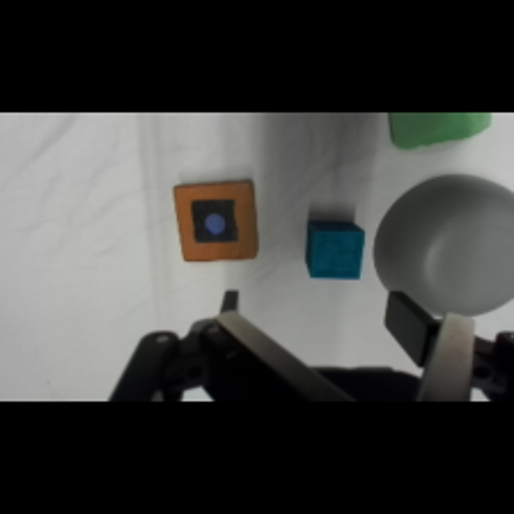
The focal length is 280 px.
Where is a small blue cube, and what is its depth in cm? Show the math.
Pixel: (333, 251)
Endpoints: (308, 250), (363, 250)
Span in pixels = 363 - 308 = 55 px
Physical span ≈ 6.0 cm
Depth = focal length × physical span / span in pixels = 280 × 6.0 / 55 = 30.5 cm
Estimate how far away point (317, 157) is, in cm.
32.3
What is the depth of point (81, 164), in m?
0.338
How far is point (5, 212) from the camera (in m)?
0.360
